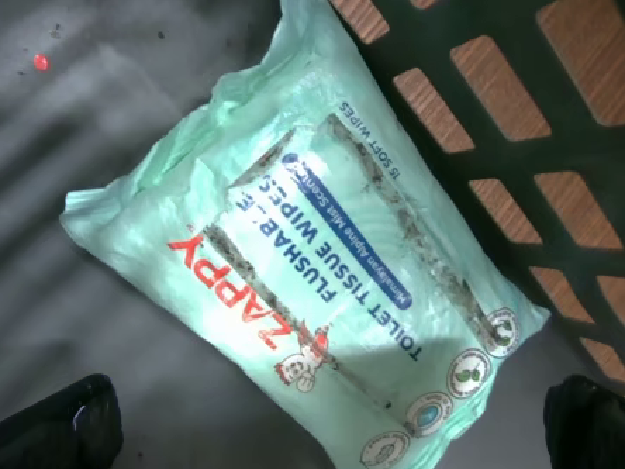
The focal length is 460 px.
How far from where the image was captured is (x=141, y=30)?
0.381 ft

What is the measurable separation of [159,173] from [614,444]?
10.0cm

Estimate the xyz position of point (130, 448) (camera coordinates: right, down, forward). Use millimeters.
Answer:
(-51, 60, 129)

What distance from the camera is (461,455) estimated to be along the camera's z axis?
6.53 inches

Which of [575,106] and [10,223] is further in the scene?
[10,223]

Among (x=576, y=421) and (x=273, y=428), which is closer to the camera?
(x=576, y=421)

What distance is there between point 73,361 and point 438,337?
0.10 meters

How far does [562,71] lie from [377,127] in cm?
4.1

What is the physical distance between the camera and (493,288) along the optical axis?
0.12 meters

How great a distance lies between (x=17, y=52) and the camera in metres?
0.11

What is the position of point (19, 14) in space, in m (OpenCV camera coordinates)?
(-0.066, -0.050, 0.107)

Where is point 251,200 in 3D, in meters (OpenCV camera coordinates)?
(-0.013, -0.007, 0.099)

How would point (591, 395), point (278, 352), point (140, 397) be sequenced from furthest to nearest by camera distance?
point (140, 397), point (278, 352), point (591, 395)

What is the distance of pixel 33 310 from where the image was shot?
0.385 feet

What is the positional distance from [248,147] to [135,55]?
4.4 centimetres

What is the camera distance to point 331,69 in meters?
0.10

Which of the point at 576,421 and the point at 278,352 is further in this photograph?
the point at 278,352

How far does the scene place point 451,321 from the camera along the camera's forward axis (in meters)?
0.12

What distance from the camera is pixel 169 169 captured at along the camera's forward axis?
98mm

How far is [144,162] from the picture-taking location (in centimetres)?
10.2

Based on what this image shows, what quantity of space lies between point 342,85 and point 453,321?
0.07m

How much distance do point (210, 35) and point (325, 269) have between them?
0.224ft

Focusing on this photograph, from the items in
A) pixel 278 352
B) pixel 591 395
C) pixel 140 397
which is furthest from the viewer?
pixel 140 397
